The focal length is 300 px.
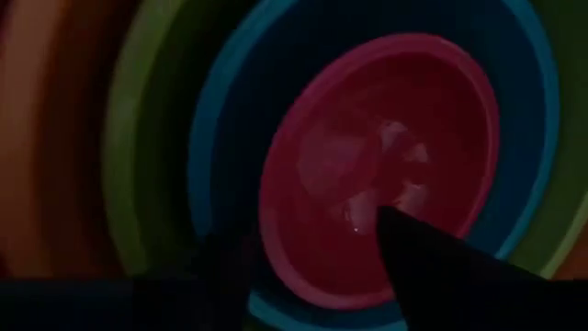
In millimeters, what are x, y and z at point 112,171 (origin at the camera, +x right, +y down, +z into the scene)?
(-49, 1, 78)

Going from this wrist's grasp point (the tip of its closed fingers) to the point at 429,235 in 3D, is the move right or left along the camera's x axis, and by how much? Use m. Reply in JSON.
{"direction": "right", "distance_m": 0.026}

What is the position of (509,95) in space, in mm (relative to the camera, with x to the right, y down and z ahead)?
(93, -32, 128)

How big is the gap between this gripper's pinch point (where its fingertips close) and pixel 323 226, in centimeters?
1.8

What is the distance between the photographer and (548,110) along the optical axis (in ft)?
0.41

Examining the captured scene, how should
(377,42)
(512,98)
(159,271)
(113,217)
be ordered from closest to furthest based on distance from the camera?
(159,271), (113,217), (377,42), (512,98)

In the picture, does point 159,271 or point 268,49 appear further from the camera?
point 268,49

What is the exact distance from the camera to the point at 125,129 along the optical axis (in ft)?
0.26

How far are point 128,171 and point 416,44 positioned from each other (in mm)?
106

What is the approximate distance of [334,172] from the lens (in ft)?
0.41

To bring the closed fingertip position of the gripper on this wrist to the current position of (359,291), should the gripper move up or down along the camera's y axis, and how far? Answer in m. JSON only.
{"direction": "down", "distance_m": 0.032}

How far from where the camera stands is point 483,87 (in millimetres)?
124

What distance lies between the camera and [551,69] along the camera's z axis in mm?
122

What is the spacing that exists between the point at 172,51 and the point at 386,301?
0.12 metres

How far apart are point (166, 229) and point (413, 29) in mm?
116

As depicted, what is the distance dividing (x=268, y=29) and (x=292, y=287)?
0.300ft

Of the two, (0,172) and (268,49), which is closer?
(0,172)

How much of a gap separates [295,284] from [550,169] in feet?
0.42

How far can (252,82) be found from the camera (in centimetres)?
9.4

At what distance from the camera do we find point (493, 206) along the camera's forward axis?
140mm

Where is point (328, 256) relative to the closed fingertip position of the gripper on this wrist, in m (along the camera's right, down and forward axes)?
(0.003, 0.018, 0.015)

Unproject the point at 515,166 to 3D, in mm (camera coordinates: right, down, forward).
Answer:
(101, -1, 135)

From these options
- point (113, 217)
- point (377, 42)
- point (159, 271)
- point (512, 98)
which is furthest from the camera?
point (512, 98)

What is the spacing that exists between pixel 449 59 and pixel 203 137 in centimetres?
9.7

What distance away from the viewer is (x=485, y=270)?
0.06 metres

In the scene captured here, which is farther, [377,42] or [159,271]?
[377,42]

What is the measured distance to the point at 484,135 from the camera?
12.9 cm
